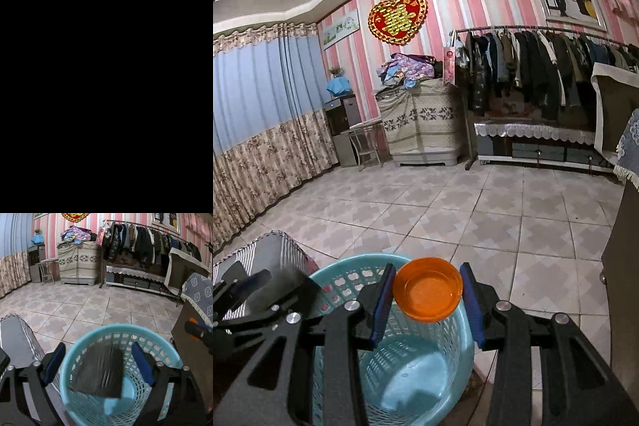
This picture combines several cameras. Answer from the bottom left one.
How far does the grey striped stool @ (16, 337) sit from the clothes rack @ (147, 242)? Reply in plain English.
The clothes rack @ (147, 242) and the grey striped stool @ (16, 337) are 1.88m apart.
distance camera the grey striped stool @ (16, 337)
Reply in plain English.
The grey striped stool @ (16, 337) appears at a camera distance of 0.19m.
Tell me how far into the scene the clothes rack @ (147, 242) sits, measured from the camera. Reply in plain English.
From the look of it, the clothes rack @ (147, 242) is 1.19m from the camera.
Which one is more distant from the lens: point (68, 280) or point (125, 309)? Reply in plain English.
Ranking point (68, 280) and point (125, 309) by depth, the farther comes out as point (68, 280).
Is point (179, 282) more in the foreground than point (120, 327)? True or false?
False
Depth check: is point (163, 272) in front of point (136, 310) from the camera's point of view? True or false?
False
